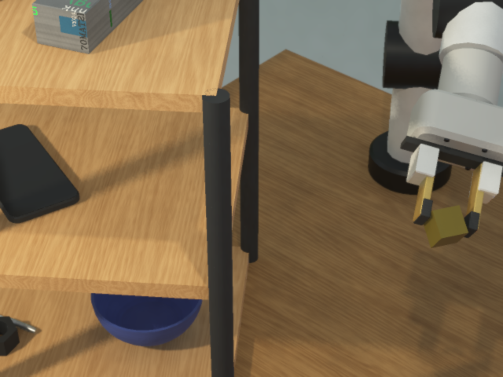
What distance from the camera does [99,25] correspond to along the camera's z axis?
0.852 m

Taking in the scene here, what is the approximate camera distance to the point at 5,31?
0.876 m

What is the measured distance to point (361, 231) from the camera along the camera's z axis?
4.274 ft

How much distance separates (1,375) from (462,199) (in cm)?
60.7

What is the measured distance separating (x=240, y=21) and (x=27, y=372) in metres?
0.417

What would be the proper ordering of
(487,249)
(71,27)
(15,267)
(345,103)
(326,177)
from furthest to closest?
(345,103)
(326,177)
(487,249)
(15,267)
(71,27)

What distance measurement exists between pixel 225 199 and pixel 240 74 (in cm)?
28.6

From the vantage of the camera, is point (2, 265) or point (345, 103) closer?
point (2, 265)

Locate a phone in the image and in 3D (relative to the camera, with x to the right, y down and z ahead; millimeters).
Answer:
[31, 177], at (-211, -10, 1027)

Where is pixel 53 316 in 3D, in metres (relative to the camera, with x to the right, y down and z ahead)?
(-0.215, 0.139, 1.163)

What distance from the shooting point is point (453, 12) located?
0.968m

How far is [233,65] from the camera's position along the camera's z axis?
285.7 centimetres

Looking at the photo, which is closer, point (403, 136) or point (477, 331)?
point (477, 331)

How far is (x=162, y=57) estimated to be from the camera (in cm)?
84.3

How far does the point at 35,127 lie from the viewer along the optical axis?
1109mm

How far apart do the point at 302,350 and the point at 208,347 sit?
10.1cm

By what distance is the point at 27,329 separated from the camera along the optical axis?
1.141m

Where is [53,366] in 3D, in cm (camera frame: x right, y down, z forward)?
(-20.4, 18.3, 110.6)
